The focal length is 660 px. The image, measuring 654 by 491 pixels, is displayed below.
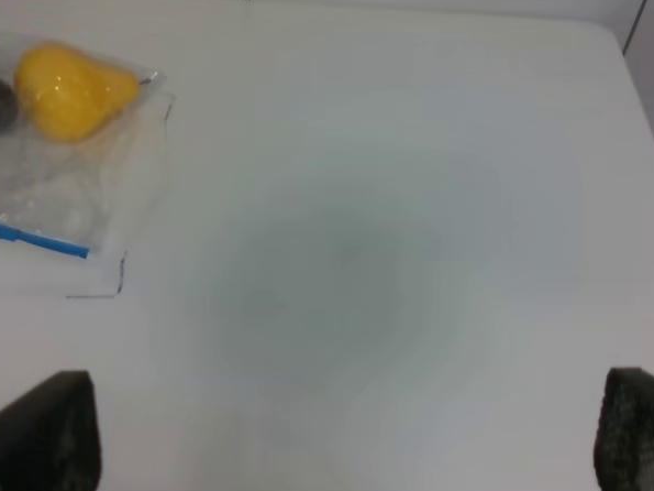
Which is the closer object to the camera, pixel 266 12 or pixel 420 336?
pixel 420 336

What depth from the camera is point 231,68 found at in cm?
60.5

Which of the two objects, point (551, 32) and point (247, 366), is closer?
point (247, 366)

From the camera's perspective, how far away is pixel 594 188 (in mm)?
515

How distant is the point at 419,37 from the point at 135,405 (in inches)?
16.93

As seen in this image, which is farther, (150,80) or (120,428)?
(150,80)

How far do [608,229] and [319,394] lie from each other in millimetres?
249

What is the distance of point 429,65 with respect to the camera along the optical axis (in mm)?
610

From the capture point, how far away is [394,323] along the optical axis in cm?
43.7

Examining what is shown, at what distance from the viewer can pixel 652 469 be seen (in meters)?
0.102

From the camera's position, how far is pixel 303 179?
51.7 cm

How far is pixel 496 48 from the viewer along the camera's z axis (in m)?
0.628

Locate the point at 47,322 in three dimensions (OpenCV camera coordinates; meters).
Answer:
(-0.184, 0.050, 0.439)

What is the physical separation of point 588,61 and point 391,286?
32.2 cm

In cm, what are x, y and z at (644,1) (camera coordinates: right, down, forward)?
(29.9, -22.9, 63.2)

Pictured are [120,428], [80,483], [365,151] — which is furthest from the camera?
[365,151]

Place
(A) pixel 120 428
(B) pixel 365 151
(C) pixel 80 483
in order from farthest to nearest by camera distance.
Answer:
(B) pixel 365 151
(A) pixel 120 428
(C) pixel 80 483

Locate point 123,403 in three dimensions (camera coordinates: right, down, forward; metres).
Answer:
(-0.123, 0.095, 0.401)

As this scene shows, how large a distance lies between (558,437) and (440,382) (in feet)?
0.240

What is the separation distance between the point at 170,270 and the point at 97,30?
0.303 meters

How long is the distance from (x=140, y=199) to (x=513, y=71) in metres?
0.351

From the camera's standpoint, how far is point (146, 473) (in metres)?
0.373

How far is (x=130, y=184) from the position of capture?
20.20 inches
